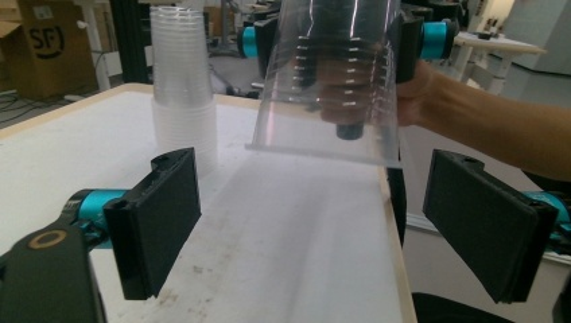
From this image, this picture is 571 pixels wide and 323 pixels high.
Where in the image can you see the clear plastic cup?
(330,81)

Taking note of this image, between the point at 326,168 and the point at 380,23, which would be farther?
the point at 326,168

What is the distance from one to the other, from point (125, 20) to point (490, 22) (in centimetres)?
409.7

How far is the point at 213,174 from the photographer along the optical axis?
0.369 m

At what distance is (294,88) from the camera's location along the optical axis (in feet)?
0.394

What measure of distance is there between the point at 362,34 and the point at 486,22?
14.806 ft

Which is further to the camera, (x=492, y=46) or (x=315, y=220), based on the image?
(x=492, y=46)

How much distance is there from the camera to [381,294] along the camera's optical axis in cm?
23.6

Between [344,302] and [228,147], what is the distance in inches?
11.05

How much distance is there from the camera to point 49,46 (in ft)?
6.542

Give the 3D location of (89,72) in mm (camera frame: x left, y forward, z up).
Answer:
(1551, 2292, 709)

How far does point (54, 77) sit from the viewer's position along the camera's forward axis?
6.805 feet

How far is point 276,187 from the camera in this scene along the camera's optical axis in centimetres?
35.7

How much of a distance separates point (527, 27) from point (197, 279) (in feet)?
17.341

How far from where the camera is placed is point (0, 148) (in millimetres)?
374

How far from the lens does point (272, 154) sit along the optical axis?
435mm

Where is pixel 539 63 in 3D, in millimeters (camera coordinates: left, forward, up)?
(-3503, 4007, 1351)

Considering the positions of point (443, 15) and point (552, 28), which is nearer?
point (443, 15)
